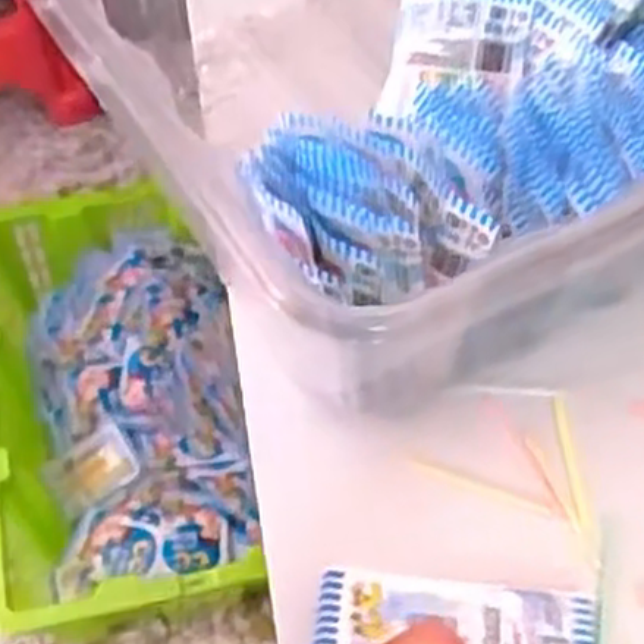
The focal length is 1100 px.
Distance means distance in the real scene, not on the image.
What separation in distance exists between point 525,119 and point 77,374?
770 millimetres

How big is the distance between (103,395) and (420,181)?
775 mm

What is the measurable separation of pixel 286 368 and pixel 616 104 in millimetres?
185

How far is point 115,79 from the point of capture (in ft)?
1.43

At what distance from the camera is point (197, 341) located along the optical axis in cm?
118.5

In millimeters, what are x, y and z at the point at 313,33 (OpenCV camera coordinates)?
(-5, -178, 666)

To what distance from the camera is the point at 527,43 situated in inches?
21.09

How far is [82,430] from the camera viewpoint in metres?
1.15

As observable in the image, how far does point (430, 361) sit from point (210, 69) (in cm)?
23.8

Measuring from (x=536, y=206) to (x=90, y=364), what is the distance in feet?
2.58

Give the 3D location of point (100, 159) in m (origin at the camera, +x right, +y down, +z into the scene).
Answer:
(-0.284, -0.210, 1.411)

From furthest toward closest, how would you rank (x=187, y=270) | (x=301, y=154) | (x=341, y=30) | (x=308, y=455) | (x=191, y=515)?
(x=187, y=270) → (x=191, y=515) → (x=341, y=30) → (x=308, y=455) → (x=301, y=154)

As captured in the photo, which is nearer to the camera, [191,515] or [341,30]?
[341,30]

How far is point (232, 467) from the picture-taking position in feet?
3.63

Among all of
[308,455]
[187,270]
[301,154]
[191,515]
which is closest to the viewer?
[301,154]

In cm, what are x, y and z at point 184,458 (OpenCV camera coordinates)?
(-13.7, 13.6, 111.0)

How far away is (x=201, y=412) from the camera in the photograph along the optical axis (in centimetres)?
113.6

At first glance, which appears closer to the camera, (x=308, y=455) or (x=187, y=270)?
(x=308, y=455)

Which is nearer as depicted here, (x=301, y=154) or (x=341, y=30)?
(x=301, y=154)

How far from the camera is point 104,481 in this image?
113.0cm

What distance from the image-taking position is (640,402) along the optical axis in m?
0.50

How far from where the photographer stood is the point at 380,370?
475 mm

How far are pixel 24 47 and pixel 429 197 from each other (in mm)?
1073
